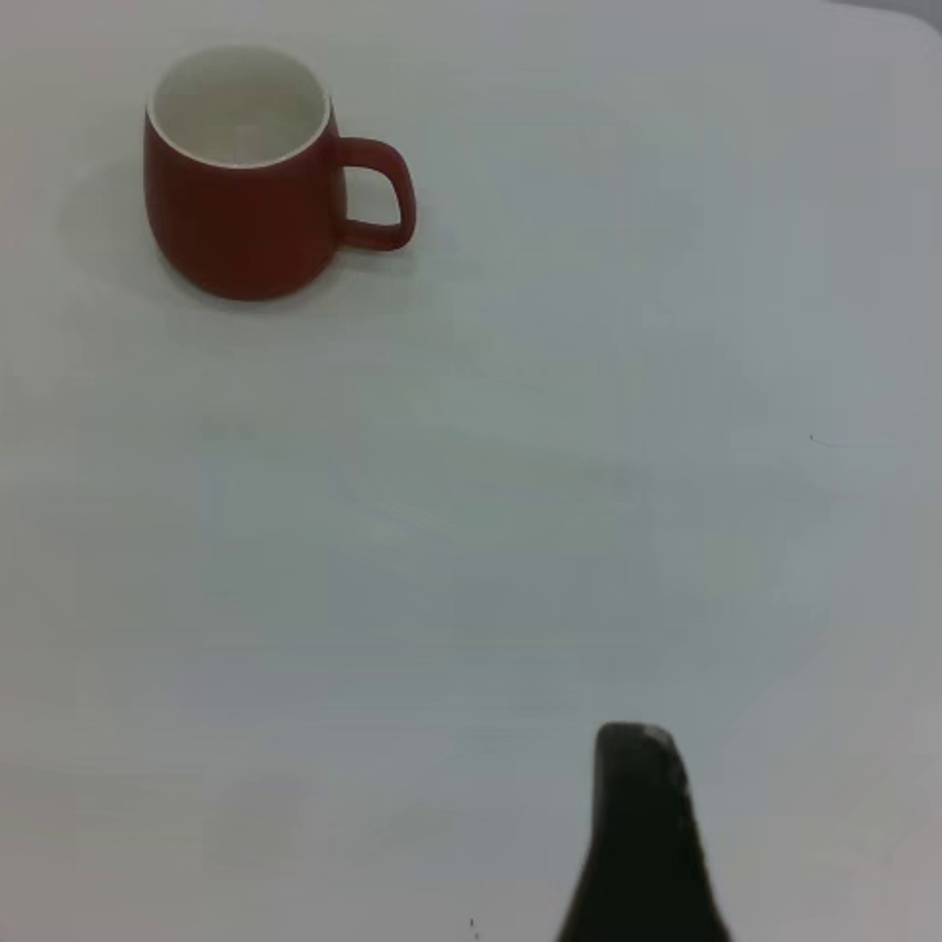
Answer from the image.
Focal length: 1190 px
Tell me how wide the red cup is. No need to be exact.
Maybe 97 mm.
